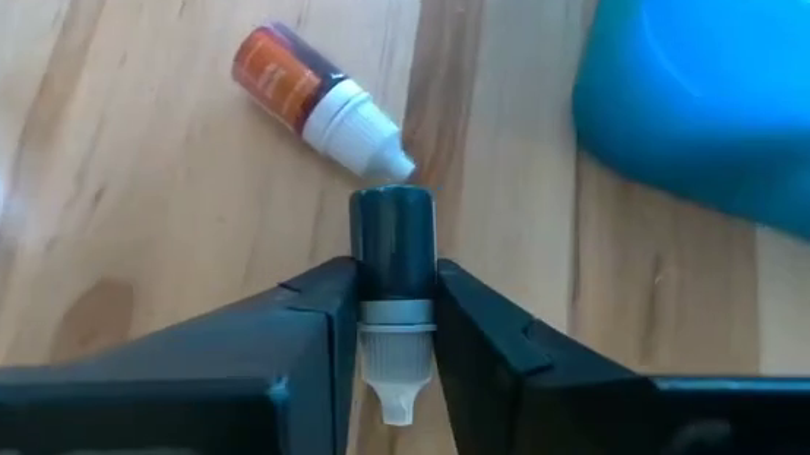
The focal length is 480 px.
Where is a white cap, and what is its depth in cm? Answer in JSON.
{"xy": [351, 130], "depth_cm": 10.6}
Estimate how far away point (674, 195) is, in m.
0.11
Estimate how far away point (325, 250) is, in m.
0.11
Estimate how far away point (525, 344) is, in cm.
6.6
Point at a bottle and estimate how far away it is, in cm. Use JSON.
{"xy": [306, 92], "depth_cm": 10.8}
